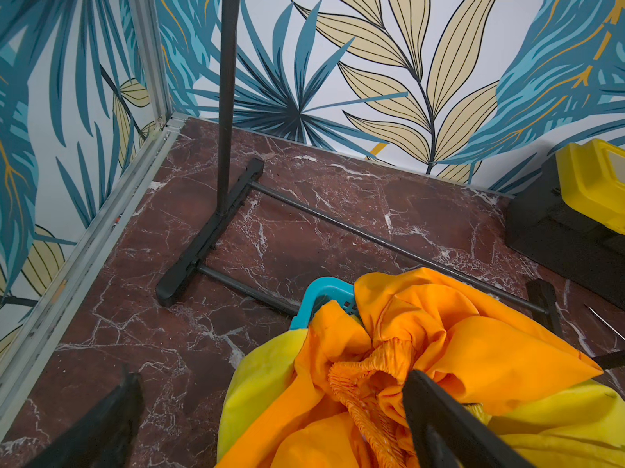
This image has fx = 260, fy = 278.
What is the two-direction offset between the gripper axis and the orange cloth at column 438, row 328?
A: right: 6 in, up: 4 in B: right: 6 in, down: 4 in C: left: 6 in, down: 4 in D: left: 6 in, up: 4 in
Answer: B
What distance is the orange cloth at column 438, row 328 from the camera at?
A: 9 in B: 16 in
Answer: A
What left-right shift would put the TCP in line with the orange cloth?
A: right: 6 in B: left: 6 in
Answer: A
